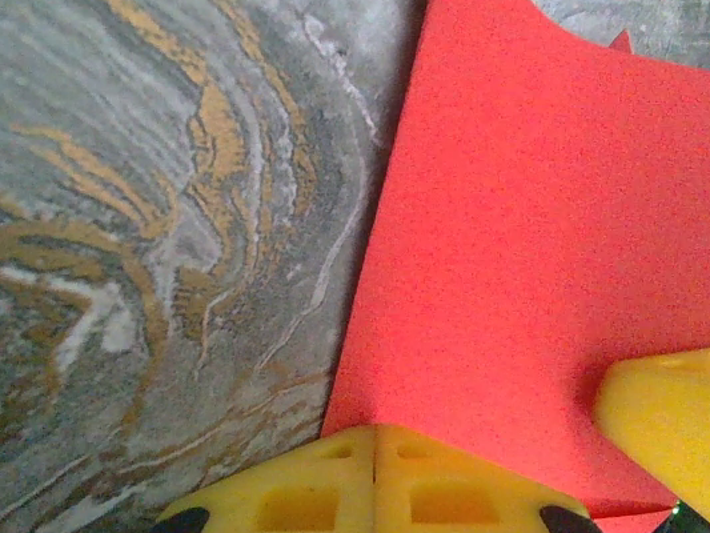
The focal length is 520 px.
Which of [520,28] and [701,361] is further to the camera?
[701,361]

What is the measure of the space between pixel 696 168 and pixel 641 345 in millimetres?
39

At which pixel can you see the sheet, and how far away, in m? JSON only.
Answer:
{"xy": [530, 232], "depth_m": 0.097}

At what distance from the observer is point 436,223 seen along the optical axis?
0.276 ft

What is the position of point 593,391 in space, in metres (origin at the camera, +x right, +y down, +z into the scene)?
(0.052, 0.027, 0.113)

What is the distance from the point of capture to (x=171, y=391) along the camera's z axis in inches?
2.44

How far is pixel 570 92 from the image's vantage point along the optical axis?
9.3 centimetres

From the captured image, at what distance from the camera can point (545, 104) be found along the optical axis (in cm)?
9.0

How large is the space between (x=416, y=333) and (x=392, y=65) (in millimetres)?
43

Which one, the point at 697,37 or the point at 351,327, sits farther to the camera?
the point at 697,37

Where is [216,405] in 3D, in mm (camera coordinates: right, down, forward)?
(-18, 18, 67)

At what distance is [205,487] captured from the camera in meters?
0.070

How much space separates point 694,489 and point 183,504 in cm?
9.1

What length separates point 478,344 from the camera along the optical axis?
0.098 metres

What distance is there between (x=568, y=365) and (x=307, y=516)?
2.56 inches

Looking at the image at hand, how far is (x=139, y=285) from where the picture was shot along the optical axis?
55mm

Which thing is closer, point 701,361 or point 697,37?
point 701,361

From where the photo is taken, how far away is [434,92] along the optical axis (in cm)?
7.5
